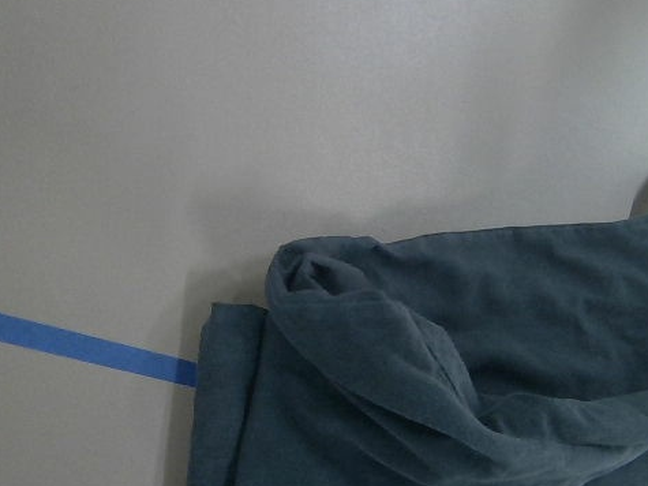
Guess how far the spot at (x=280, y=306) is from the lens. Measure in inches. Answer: The spot at (x=280, y=306) appears at a camera distance of 10.2 inches.
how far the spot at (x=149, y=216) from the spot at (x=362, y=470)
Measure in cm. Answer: The straight-line distance between the spot at (x=149, y=216) and the spot at (x=362, y=470) is 14.0 centimeters.
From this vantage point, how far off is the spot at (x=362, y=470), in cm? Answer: The estimated depth of the spot at (x=362, y=470) from the camera is 27.0 centimeters.
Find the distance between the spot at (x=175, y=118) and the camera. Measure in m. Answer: In camera coordinates, the spot at (x=175, y=118) has a depth of 0.273 meters.
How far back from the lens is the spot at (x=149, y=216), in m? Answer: The range from the camera to the spot at (x=149, y=216) is 0.265 meters.
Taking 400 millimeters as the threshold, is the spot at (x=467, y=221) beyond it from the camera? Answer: No
